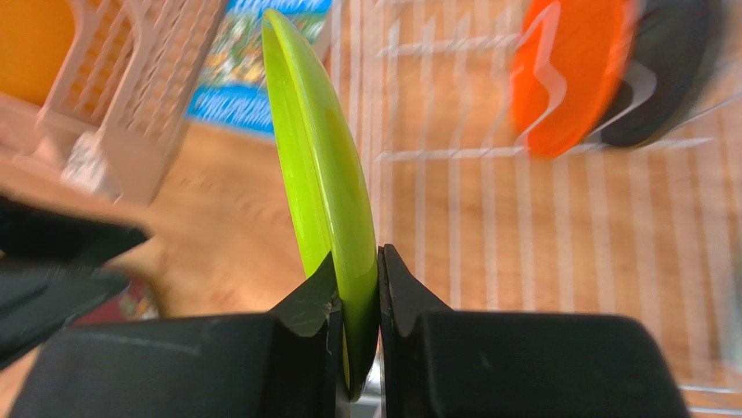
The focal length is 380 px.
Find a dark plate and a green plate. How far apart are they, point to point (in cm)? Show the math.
Dark plate: pixel (681, 25), depth: about 24.5 cm
Green plate: pixel (317, 154), depth: about 9.6 cm
Difference across the image: about 24.5 cm
Depth difference = 24.5 - 9.6 = 14.9 cm
Distance = sqrt(difference across the image^2 + depth difference^2) = sqrt(24.5^2 + 14.9^2) = 28.7 cm
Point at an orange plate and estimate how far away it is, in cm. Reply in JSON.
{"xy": [578, 31], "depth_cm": 24.9}
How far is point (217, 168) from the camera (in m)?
0.427
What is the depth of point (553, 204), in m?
0.342
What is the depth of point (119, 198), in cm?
40.1
